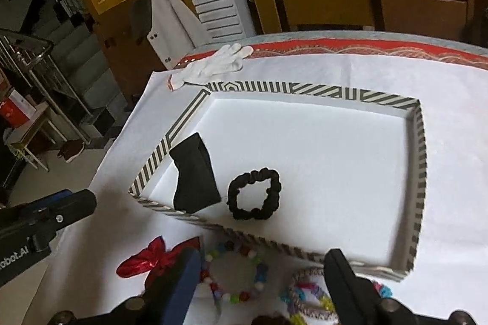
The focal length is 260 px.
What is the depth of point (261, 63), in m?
0.47
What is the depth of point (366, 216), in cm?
24.8
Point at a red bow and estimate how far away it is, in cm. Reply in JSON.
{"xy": [154, 258], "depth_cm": 25.5}
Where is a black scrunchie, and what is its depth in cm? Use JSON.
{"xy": [269, 206], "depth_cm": 27.2}
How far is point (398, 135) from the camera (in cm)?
29.4
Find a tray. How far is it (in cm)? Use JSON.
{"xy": [347, 151], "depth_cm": 29.9}
